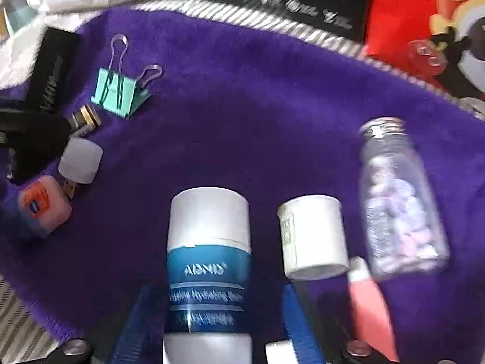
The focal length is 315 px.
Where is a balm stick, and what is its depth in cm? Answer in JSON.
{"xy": [208, 279], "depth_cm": 11.6}
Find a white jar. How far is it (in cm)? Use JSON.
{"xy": [313, 237], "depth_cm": 12.6}
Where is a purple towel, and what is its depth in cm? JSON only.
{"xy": [262, 104], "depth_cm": 19.6}
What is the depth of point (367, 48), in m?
0.22
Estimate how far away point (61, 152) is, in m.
0.14
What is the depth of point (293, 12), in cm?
24.0
